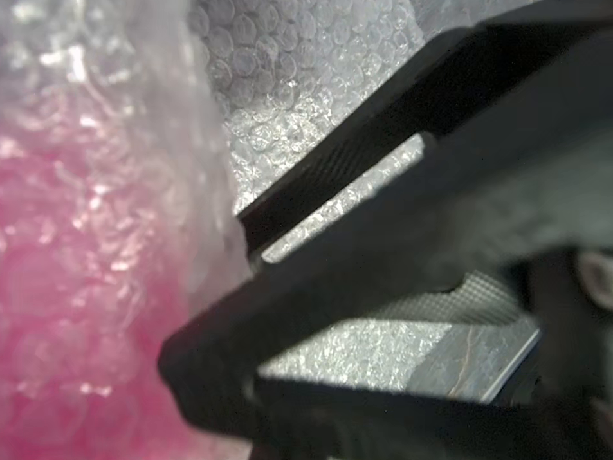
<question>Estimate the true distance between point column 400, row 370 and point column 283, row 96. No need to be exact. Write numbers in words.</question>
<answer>Seventeen centimetres.</answer>
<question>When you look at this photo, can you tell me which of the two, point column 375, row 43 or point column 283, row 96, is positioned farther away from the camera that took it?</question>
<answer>Point column 375, row 43.</answer>
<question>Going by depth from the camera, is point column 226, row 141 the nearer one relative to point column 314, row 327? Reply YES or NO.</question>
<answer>NO.</answer>
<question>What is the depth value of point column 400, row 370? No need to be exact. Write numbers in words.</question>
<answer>Twenty-six centimetres.</answer>
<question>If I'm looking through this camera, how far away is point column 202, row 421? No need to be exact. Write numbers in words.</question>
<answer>Nine centimetres.</answer>
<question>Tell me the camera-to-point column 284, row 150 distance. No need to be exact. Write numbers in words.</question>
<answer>Eighteen centimetres.</answer>
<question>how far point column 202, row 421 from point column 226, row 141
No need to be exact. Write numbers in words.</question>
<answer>Ten centimetres.</answer>
